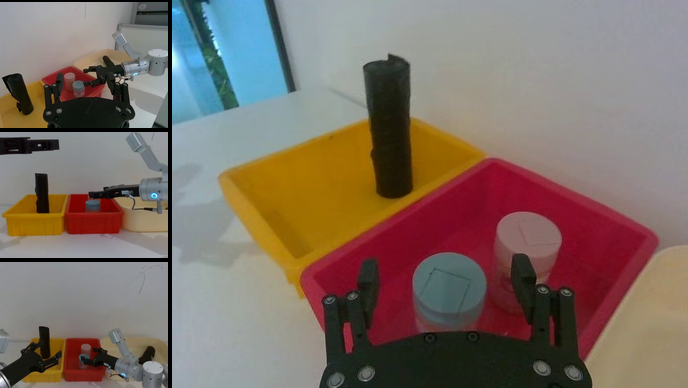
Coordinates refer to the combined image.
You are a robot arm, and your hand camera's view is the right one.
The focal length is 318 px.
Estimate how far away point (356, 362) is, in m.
0.105
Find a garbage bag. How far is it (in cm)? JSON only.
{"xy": [389, 130], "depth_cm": 32.7}
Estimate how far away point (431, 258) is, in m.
0.220
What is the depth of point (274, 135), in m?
0.522
